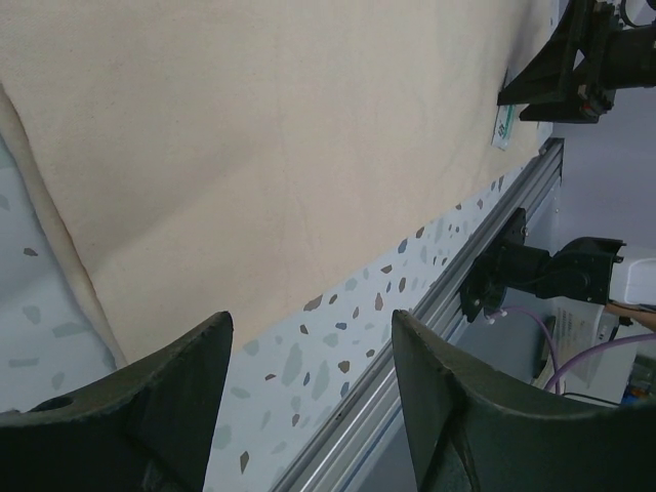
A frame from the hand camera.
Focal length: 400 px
How far away does pixel [125, 265] sit from the point where this was shot? (in mm) 191mm.
Looking at this photo, would you say pixel [234, 213] is nearer to the camera than pixel [172, 347]? True or false? False.
pixel [15, 193] or pixel [417, 206] nearer to camera Pixel [15, 193].
